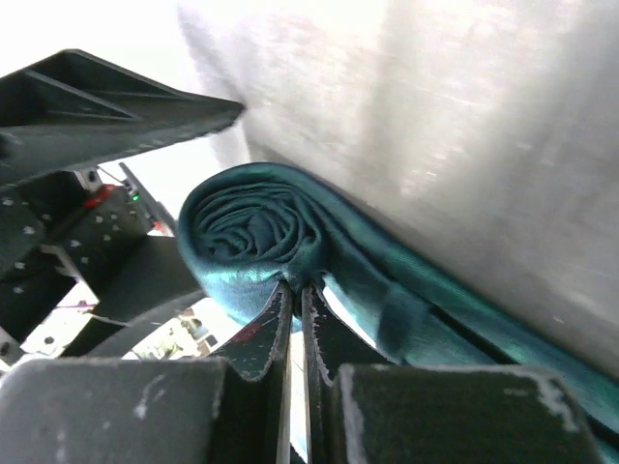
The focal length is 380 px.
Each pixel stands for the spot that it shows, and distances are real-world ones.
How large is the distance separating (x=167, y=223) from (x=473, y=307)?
46.3 cm

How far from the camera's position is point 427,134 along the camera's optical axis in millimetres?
85

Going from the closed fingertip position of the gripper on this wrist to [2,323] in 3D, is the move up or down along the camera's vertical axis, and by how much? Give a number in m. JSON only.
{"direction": "down", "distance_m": 0.019}

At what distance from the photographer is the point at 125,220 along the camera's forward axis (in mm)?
210

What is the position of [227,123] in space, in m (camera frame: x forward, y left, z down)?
(0.147, 0.032, -0.043)

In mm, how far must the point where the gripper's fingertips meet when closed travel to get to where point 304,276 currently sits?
18

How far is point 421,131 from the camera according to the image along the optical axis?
0.086m

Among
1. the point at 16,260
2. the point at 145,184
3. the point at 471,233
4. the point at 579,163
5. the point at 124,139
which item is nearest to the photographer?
the point at 579,163

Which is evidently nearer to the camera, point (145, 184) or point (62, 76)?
point (62, 76)

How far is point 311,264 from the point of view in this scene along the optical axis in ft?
0.431

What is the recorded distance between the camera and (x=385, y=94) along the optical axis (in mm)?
88

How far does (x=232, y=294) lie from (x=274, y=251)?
1.09 inches

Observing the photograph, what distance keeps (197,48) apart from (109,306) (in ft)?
0.419

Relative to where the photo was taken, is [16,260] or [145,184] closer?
[16,260]

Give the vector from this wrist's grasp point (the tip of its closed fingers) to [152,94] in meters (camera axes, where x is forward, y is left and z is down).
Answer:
(0.001, 0.059, -0.076)

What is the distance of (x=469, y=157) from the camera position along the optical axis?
0.079 meters

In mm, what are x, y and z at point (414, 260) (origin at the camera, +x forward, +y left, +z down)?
(109, -30, 7)

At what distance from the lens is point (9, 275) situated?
16.5 cm

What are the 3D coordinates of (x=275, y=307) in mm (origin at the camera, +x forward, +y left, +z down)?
(110, 10, 21)

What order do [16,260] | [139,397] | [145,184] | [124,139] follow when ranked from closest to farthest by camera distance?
[139,397], [124,139], [16,260], [145,184]

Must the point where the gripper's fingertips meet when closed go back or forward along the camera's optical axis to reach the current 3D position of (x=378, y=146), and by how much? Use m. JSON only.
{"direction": "back", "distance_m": 0.049}

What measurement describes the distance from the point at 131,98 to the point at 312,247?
0.096 metres

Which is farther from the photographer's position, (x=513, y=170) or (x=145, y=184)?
(x=145, y=184)

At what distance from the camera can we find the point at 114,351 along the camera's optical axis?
7.21 inches

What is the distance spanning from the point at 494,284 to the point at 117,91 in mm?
157

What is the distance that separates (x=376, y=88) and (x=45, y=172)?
0.381 feet

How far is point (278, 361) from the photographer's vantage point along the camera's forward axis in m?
0.075
